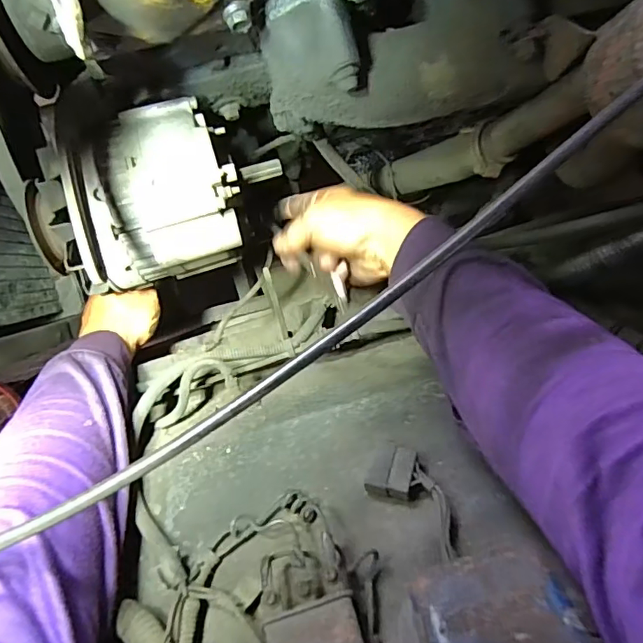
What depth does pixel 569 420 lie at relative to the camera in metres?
0.256

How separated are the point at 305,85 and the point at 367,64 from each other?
0.141ft

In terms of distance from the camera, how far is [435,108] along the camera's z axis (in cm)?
35.2

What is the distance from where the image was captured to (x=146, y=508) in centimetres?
35.0

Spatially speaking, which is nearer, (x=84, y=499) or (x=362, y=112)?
(x=84, y=499)

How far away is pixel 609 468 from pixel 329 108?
0.875 ft

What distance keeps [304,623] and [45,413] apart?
7.94 inches

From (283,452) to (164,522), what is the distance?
91mm

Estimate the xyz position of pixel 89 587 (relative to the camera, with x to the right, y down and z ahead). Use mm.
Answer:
(-120, 135, 266)

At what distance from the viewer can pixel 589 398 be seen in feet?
0.838

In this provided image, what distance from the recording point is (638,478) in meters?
0.237

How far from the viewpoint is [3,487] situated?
0.851 ft

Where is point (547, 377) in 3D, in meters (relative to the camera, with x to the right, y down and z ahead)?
(0.117, 0.028, 0.272)

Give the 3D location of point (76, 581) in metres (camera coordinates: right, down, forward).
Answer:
(-0.122, 0.128, 0.257)

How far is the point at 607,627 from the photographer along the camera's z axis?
23.2 centimetres

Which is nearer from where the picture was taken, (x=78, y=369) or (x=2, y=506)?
(x=2, y=506)

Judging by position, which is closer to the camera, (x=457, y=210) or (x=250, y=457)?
(x=250, y=457)

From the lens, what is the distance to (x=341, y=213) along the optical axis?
0.400 m

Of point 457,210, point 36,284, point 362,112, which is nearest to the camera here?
point 362,112

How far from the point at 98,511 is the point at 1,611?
0.078 m

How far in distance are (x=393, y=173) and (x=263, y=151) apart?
0.156m

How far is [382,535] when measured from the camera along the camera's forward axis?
32.5 centimetres

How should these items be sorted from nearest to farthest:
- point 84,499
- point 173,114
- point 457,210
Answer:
1. point 84,499
2. point 173,114
3. point 457,210
